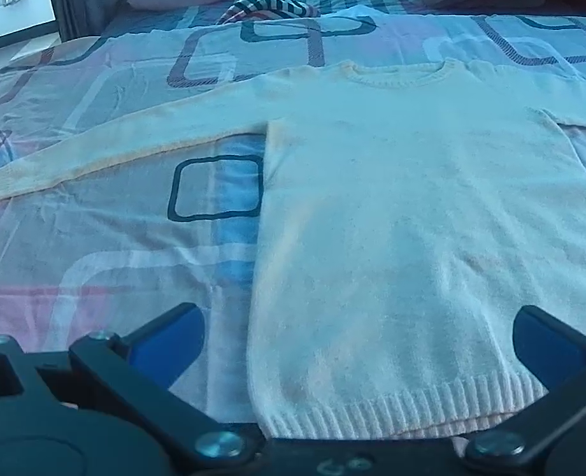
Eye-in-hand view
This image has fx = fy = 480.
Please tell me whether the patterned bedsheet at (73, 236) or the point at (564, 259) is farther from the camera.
patterned bedsheet at (73, 236)
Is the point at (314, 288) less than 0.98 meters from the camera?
yes
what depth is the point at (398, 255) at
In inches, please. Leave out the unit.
16.2
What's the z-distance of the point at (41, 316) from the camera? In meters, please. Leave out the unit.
0.398
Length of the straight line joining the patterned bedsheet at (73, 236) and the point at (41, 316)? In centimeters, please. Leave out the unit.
10.6
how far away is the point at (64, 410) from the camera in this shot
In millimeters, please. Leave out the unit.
69
